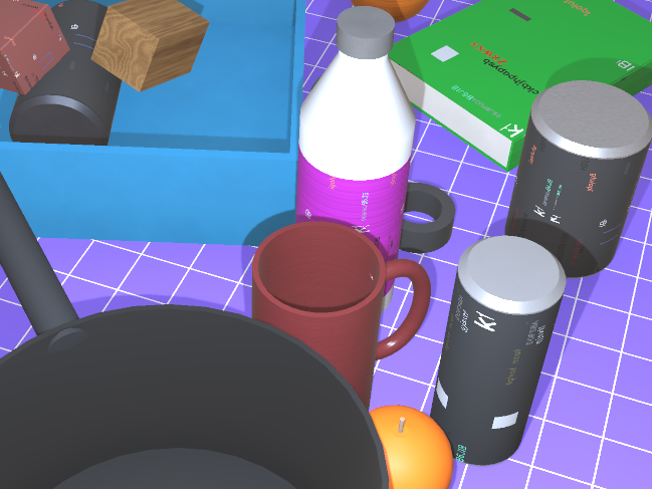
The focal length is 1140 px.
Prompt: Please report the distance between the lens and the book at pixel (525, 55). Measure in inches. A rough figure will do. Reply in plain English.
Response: Approximately 34 in.

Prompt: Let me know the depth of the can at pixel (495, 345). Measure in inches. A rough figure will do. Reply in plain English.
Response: Somewhere near 22 in.

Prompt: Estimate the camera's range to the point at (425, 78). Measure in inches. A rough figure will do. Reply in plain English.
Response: Roughly 33 in from the viewpoint.

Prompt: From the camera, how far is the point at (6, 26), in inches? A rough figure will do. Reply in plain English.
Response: Roughly 29 in from the viewpoint.

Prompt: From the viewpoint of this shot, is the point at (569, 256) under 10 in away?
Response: No

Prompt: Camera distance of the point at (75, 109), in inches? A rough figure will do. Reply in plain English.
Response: Approximately 29 in.

